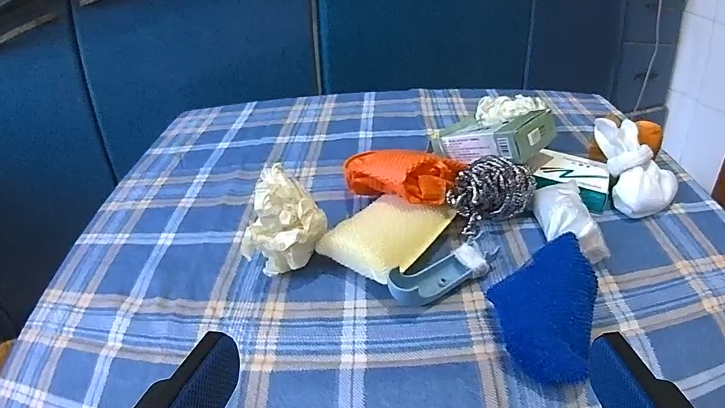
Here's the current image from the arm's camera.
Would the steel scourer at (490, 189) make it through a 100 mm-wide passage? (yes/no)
Yes.
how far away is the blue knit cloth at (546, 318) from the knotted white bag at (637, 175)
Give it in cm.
~17.0 cm.
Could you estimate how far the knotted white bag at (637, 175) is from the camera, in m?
~0.286 m.
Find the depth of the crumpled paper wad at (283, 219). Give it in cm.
~22.3 cm.
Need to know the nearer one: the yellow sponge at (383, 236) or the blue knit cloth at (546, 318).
The blue knit cloth.
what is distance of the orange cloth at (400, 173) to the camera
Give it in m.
~0.262 m.
